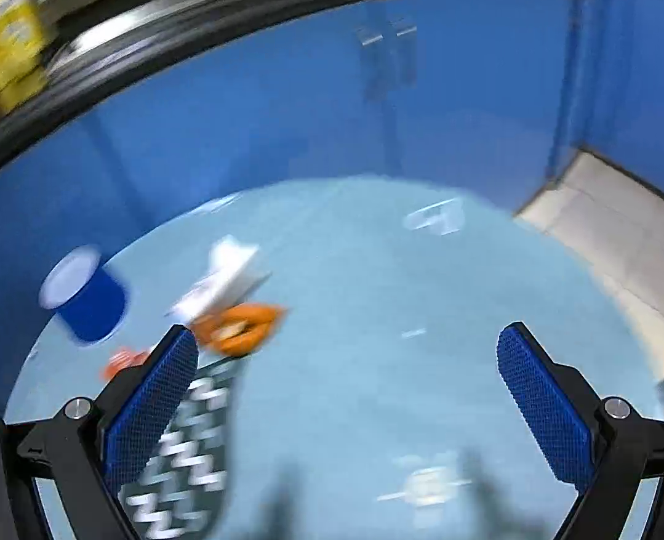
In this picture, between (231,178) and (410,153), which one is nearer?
(231,178)

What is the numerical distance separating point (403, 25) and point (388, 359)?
444mm

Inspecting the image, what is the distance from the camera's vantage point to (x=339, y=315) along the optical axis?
0.28m

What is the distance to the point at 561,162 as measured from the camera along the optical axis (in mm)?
1107

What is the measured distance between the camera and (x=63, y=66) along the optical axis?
286 millimetres

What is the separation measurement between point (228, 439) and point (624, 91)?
151.6 cm

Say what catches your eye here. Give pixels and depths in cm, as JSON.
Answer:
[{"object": "orange wrapper", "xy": [240, 322], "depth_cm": 27.6}, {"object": "blue cup", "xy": [84, 292], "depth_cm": 27.3}, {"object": "white crumpled paper", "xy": [222, 277], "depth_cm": 28.4}]

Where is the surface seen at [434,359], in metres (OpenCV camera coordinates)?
(0.069, 0.061, 0.246)

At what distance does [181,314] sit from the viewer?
26.5 centimetres

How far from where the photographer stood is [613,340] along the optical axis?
0.22m

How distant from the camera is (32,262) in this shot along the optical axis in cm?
32.4

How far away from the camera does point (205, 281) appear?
28.5cm

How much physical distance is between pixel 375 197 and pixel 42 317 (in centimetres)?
41.9

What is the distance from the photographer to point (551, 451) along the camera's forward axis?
0.235 ft

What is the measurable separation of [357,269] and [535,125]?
2.773ft

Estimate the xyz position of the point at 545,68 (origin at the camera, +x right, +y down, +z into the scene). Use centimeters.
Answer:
(53.6, -49.2, 74.2)

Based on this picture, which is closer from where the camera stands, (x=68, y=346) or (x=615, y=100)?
(x=68, y=346)

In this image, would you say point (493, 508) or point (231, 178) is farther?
point (231, 178)
